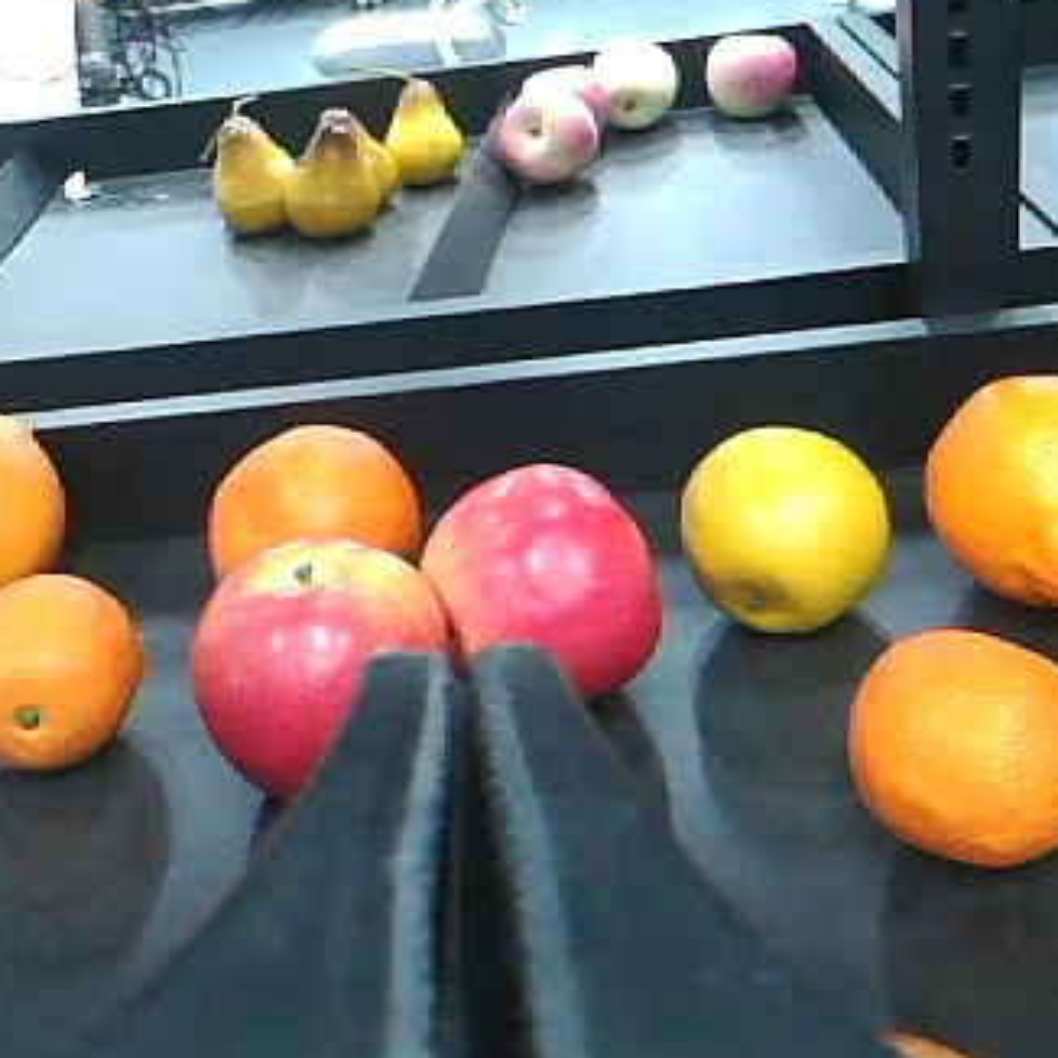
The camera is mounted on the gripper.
The lemon near <783, 514> is at a depth of 0.633 meters.
The real-world width of the lemon near <783, 514> is close to 0.083 meters.
